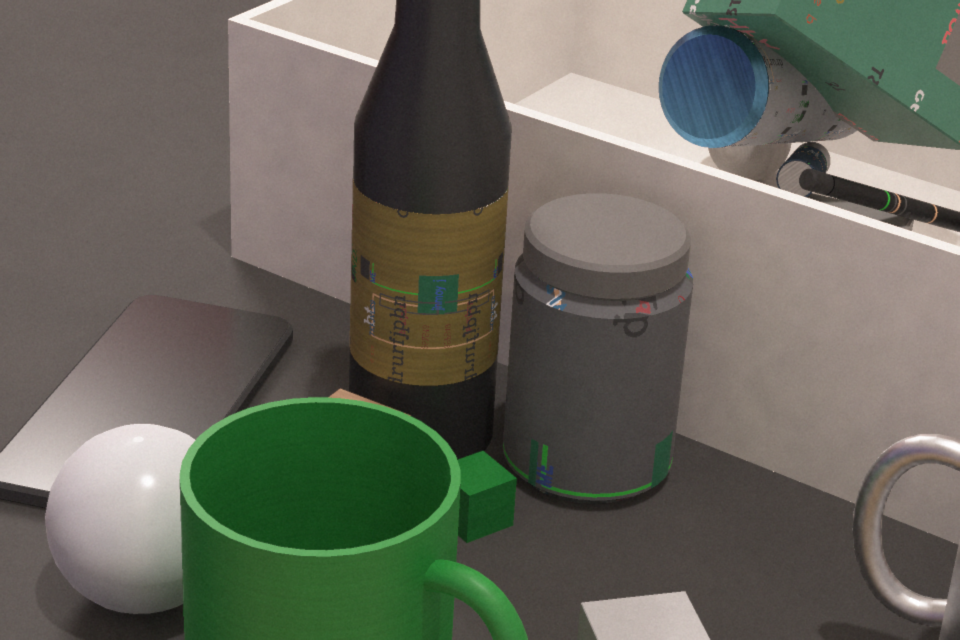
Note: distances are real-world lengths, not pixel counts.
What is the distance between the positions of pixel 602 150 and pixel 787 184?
0.129 m

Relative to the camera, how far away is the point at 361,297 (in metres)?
0.767

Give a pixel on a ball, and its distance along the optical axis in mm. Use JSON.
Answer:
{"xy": [121, 518], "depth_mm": 664}

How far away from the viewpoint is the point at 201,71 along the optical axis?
3.708 feet

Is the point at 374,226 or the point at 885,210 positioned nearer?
the point at 374,226

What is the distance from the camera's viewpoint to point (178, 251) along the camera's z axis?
94.1cm

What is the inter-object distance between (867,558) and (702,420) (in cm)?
14.6

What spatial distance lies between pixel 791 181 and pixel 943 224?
7.1 cm

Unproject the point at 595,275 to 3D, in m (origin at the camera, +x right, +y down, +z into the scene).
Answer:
(0.042, -0.016, 0.722)

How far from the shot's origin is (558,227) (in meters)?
0.746

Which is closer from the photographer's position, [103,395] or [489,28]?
[103,395]

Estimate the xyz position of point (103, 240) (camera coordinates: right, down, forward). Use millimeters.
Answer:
(-181, -38, 947)

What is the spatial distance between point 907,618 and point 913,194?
0.391 metres

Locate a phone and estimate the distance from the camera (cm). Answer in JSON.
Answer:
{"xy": [146, 383], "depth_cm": 82.2}

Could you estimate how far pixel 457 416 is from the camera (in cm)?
78.3

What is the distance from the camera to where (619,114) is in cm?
110.0

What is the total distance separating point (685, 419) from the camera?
0.819m

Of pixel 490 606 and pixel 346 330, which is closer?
pixel 490 606

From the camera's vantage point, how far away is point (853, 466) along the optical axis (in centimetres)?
77.9
